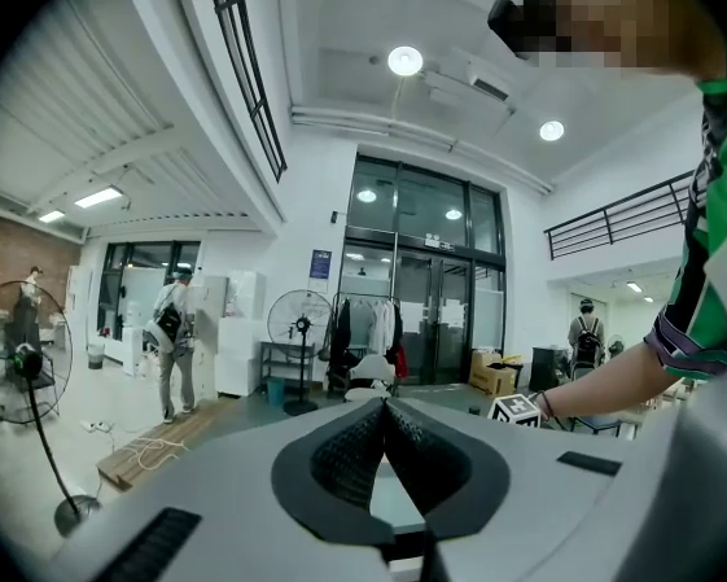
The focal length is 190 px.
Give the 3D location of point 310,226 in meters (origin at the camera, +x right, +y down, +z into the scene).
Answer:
(-0.918, -1.118, 3.296)

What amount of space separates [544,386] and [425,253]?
3612 millimetres

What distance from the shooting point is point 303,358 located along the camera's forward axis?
91.98 inches

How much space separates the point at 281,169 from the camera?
3.27 metres

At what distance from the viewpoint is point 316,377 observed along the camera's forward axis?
3.02 m

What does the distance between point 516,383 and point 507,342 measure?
101.7 centimetres

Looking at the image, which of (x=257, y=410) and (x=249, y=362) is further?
(x=249, y=362)

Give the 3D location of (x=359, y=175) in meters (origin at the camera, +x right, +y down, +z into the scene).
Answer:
(-0.115, -2.507, 3.978)

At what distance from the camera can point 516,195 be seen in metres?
4.17

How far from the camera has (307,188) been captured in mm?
3398

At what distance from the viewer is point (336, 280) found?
3211 millimetres

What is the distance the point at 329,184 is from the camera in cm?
347.5

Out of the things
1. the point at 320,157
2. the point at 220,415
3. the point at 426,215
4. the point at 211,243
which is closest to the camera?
the point at 220,415

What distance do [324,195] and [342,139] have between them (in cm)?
151.7

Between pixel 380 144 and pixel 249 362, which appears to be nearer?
pixel 249 362

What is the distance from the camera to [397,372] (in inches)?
115.67

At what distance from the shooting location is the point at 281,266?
3.13m

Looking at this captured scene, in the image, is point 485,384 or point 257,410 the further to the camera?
point 485,384

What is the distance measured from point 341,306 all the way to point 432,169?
3.89m

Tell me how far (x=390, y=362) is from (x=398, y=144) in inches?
177.33

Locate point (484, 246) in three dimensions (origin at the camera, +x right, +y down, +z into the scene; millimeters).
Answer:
(2895, -1115, 4225)

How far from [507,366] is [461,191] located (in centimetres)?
424.2

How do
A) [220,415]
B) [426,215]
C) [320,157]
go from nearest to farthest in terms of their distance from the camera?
[220,415] < [320,157] < [426,215]
